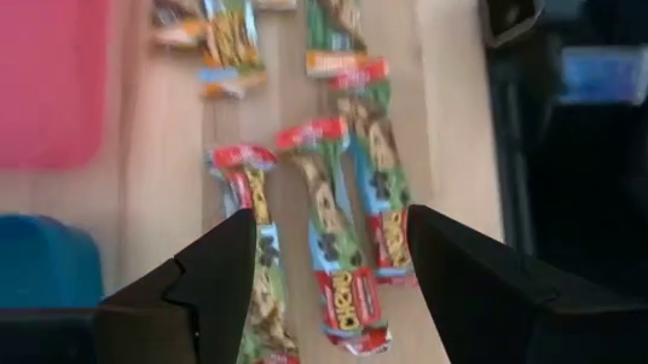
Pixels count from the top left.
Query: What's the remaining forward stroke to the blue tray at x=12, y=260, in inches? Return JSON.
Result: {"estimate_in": 3.1}
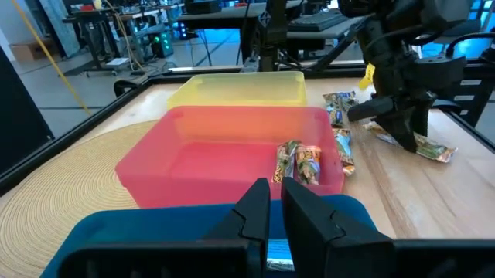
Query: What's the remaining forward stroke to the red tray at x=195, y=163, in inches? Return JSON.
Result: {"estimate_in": 10.2}
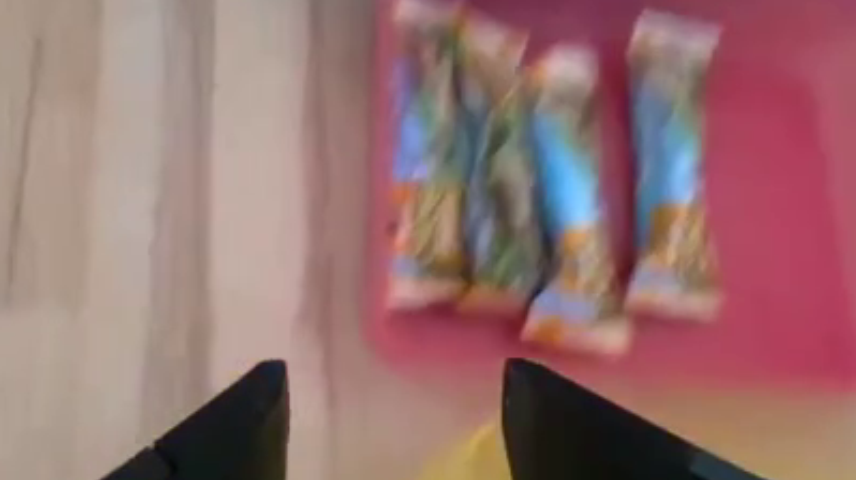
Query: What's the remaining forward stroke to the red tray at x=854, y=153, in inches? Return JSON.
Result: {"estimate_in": 8.2}
